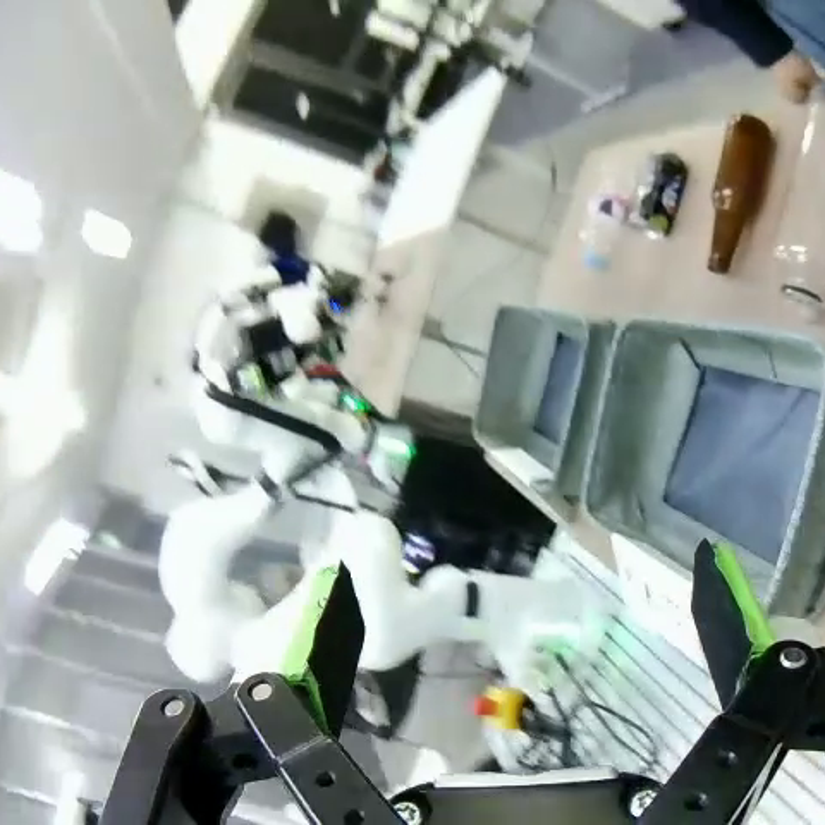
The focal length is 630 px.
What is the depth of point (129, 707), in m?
3.24
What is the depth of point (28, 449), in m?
3.23
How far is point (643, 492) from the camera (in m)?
0.69
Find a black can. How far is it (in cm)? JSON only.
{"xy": [660, 193], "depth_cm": 78.6}
